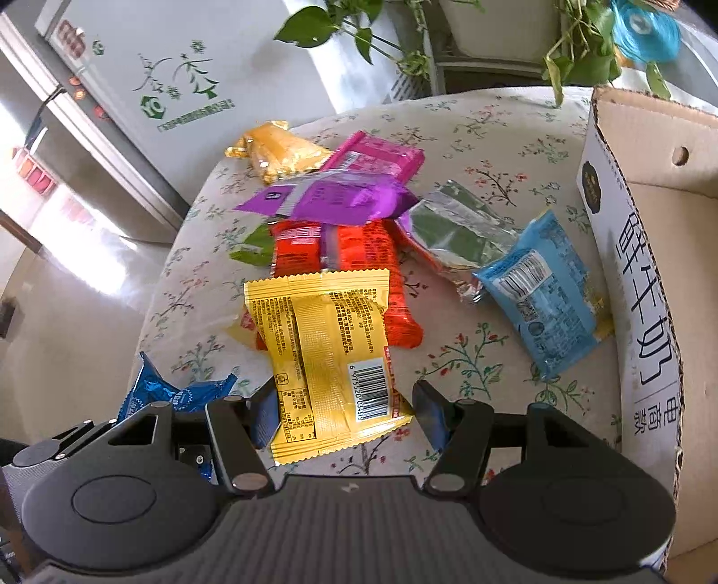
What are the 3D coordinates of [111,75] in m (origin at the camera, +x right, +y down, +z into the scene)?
(-0.417, -0.408, 0.365)

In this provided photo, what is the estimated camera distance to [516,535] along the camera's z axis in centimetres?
3.9

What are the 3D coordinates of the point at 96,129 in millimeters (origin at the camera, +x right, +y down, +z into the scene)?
(-557, -392, 500)

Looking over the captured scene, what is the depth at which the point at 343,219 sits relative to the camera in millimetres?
175

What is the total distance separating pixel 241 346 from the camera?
238mm

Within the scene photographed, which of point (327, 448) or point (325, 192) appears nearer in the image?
point (327, 448)

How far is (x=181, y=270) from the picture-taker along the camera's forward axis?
31.3 centimetres

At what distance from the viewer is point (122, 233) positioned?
3.253 feet

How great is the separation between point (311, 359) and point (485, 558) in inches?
3.88

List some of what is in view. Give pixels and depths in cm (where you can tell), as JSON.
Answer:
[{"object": "barcode", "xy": [370, 389], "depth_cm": 12.7}, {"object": "light blue packet", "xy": [543, 297], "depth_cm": 15.1}, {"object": "open cardboard box", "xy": [651, 225]}]

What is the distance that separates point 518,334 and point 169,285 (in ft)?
1.026

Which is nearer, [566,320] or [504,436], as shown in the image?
[504,436]

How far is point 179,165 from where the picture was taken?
58.6 cm

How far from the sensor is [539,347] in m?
0.154

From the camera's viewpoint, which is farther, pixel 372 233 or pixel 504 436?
pixel 372 233

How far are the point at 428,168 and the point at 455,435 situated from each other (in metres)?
0.253

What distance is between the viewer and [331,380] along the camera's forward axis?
0.126 meters

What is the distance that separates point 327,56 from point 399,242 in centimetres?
27.4
